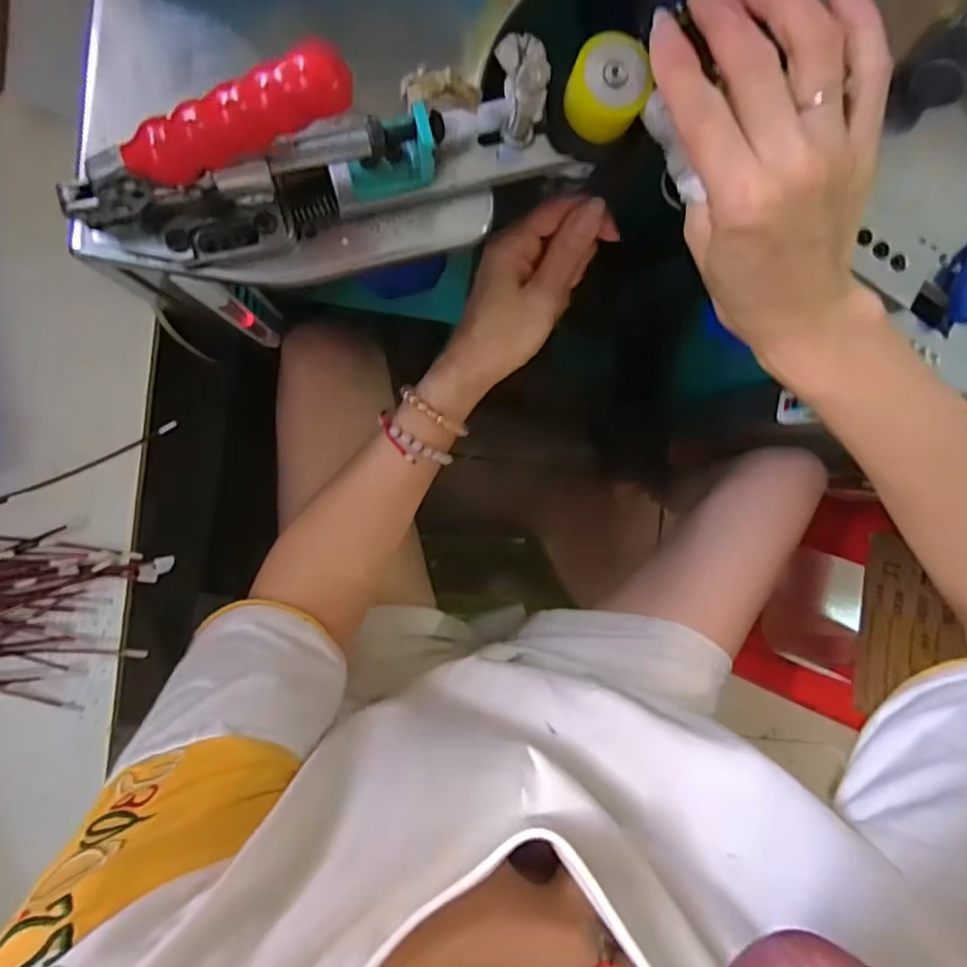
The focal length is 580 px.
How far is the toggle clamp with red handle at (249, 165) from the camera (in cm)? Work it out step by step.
Edge pixels: (110, 235), (421, 104)
Real span ≈ 13.7 cm
Apparent span = √((421 - 110)² + (235 - 104)²) = 337 px
Depth = focal length × real span / apparent span = 580 × 13.7 / 337 = 23.6 cm
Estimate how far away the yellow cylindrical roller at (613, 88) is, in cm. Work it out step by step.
Edge pixels: (606, 31), (606, 144)
Real span ≈ 5.1 cm
Apparent span = 144 - 31 = 113 px
Depth = focal length × real span / apparent span = 580 × 5.1 / 113 = 26.2 cm
